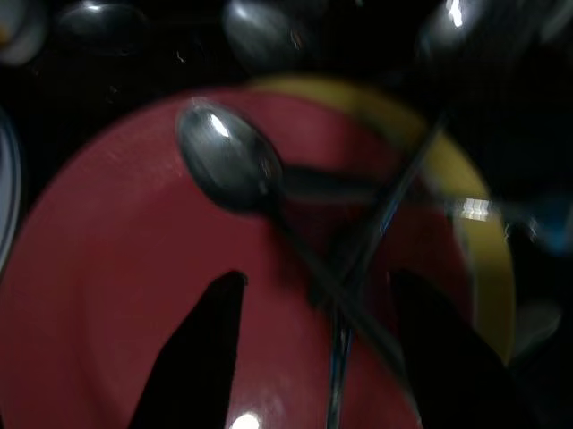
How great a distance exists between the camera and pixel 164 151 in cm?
17.6

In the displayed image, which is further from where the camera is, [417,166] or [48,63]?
[48,63]

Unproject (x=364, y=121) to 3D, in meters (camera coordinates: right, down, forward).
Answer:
(0.034, -0.044, 0.168)

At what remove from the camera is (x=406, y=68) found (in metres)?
0.19

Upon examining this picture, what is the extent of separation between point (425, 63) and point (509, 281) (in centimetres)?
11.8

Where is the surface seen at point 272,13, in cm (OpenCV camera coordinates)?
(-1.1, -11.8, 20.9)

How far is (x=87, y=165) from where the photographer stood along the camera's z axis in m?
0.17

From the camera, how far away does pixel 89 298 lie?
171 mm

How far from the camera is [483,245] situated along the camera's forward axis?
148 millimetres

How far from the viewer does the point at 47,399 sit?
15.6 centimetres

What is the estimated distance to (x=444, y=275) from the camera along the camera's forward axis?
0.15m

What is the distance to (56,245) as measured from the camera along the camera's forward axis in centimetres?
17.1

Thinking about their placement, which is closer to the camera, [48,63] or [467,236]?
[467,236]

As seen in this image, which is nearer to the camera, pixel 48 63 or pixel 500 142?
pixel 500 142

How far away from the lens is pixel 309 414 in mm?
147

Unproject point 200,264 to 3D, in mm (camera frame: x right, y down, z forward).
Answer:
(-43, 24, 172)

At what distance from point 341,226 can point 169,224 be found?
0.08m

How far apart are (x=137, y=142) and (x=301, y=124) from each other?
0.08 metres

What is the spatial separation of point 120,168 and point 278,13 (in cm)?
12.7

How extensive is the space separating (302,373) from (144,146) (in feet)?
0.42

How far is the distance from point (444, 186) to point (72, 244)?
174 millimetres
